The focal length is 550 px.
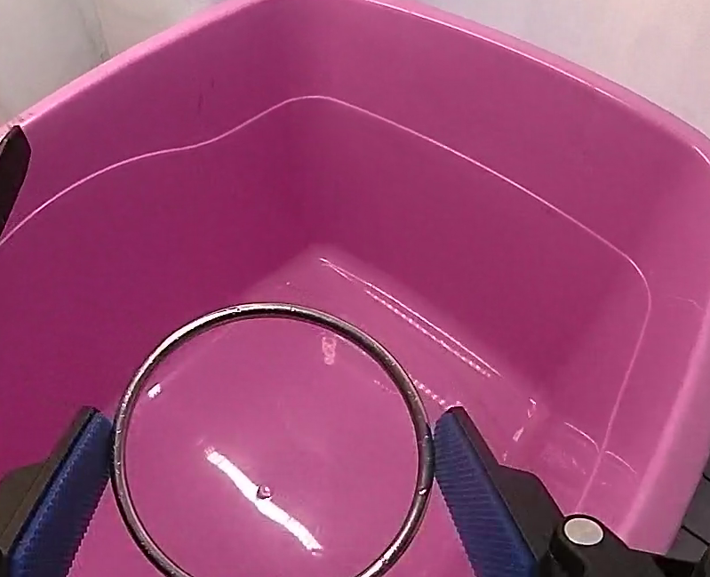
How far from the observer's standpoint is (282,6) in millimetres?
245

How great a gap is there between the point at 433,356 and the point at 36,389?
0.743ft

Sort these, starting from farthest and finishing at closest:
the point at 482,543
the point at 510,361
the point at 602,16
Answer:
the point at 510,361 > the point at 602,16 > the point at 482,543

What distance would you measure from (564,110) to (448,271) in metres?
0.125

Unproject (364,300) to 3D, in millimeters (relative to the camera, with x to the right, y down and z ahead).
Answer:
(6, 8, 351)

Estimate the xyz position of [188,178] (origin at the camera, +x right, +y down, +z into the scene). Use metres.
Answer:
(-0.083, -0.056, 0.265)

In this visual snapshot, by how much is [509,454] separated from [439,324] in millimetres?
91

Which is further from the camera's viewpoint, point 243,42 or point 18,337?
point 243,42

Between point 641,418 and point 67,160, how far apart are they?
232 millimetres

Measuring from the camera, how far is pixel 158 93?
224 mm

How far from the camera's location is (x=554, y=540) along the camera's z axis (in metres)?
0.075

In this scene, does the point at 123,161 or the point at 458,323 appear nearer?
the point at 123,161

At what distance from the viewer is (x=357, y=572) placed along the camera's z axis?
255 millimetres

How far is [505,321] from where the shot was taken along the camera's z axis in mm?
302

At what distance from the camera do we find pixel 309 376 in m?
0.319

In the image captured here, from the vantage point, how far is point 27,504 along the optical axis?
73 mm

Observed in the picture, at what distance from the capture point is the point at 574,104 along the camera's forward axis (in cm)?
20.5
